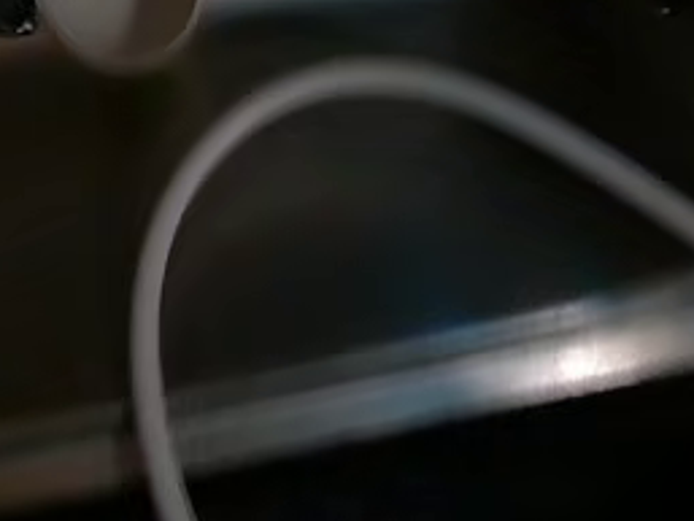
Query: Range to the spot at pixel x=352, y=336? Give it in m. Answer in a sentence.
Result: From the viewpoint of this photo, the spot at pixel x=352, y=336 is 0.420 m away.
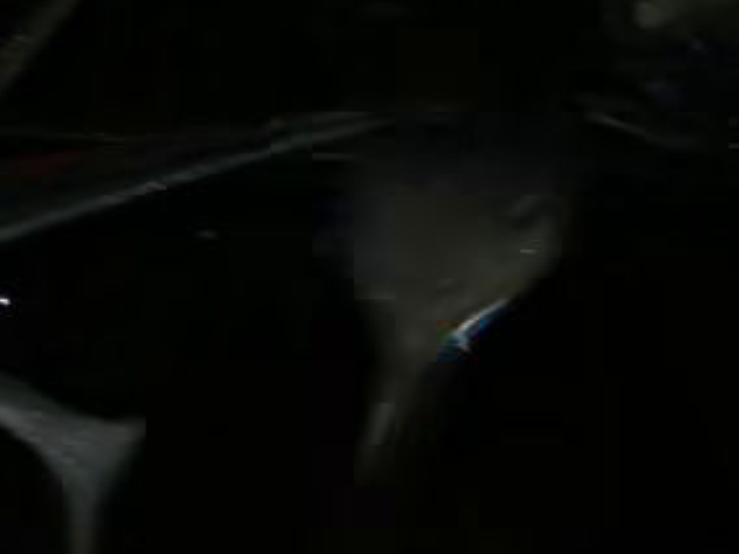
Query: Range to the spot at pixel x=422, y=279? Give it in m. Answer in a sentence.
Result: From the viewpoint of this photo, the spot at pixel x=422, y=279 is 0.091 m away.
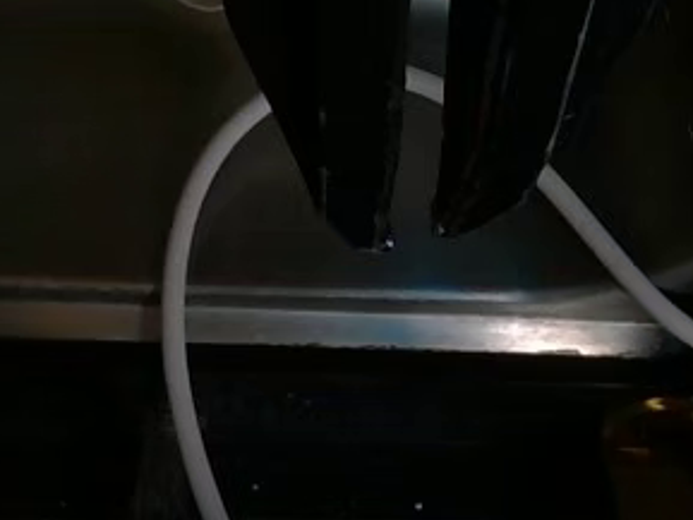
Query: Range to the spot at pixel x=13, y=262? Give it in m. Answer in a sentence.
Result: From the viewpoint of this photo, the spot at pixel x=13, y=262 is 0.460 m away.
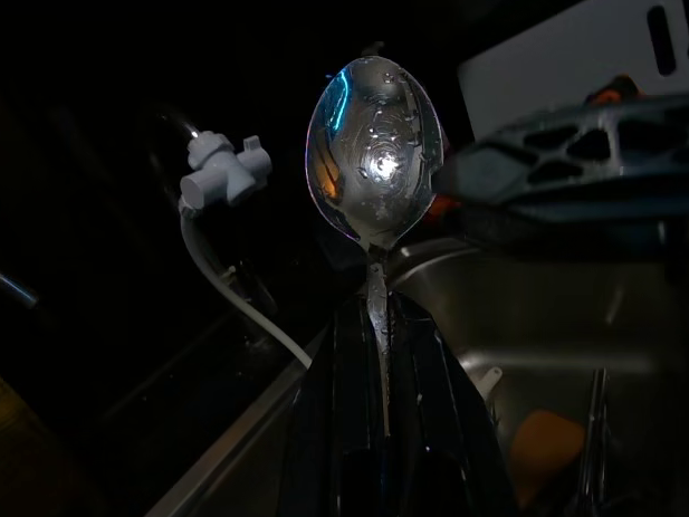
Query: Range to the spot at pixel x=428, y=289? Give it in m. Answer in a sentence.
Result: From the viewpoint of this photo, the spot at pixel x=428, y=289 is 0.671 m away.
